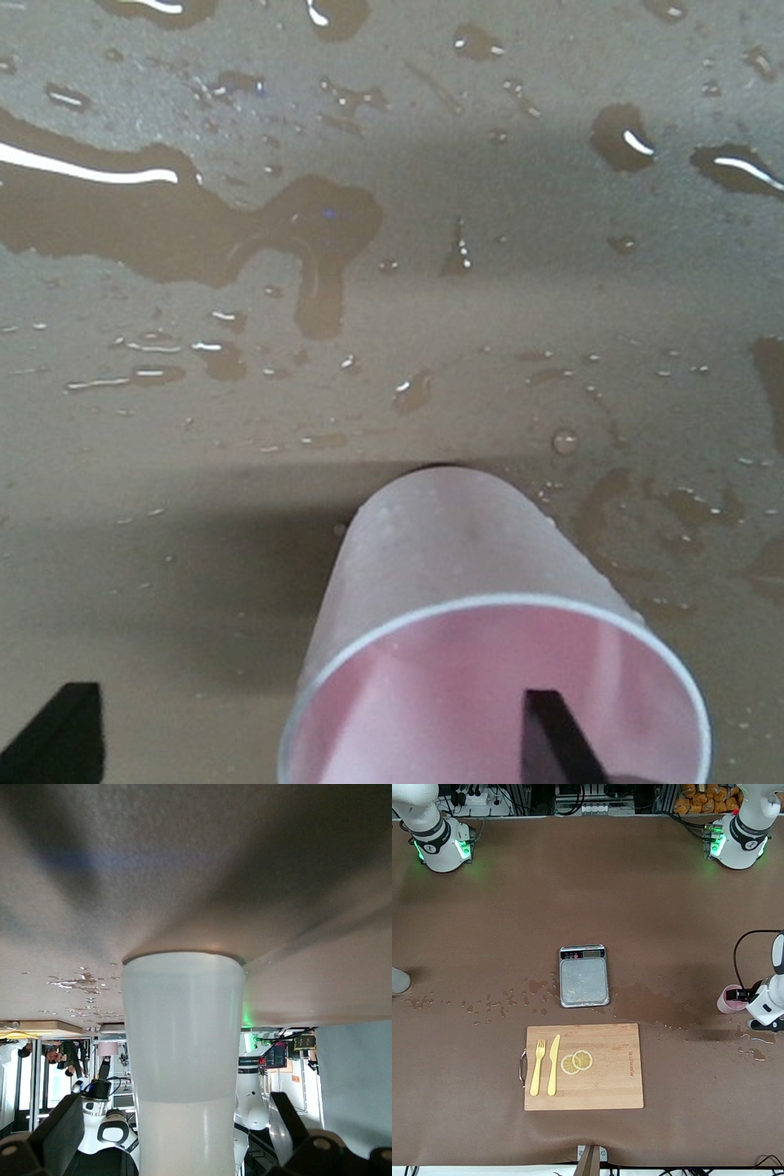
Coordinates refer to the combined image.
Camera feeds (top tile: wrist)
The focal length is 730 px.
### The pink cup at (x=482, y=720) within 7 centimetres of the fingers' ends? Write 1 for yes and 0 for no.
1

